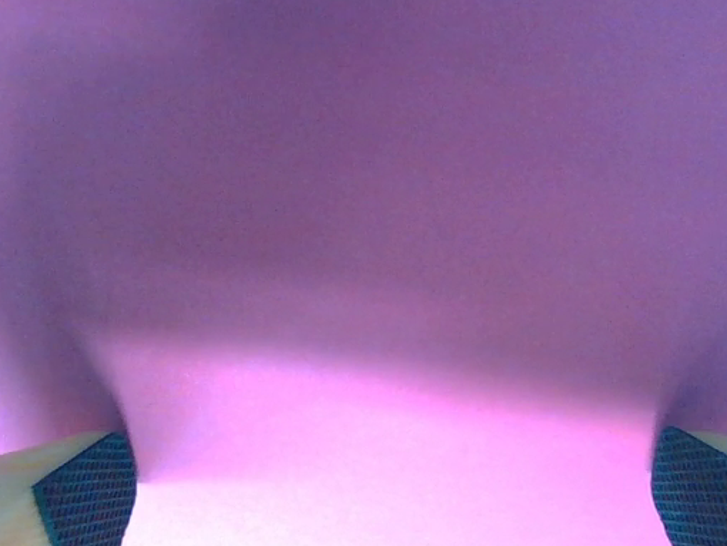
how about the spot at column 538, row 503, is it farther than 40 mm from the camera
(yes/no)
yes
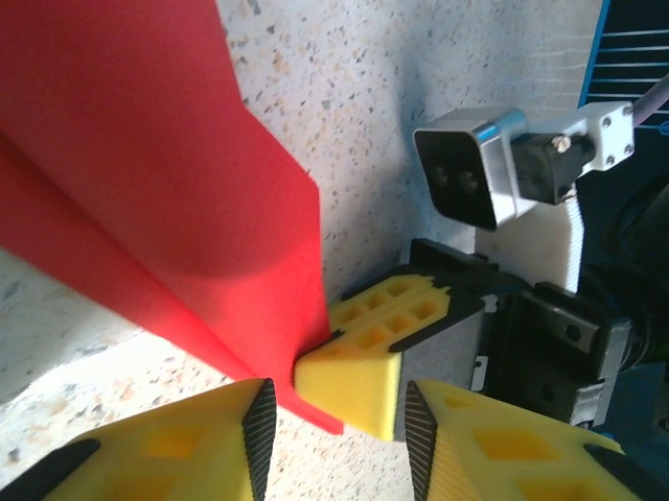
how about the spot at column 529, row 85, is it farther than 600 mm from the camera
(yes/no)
no
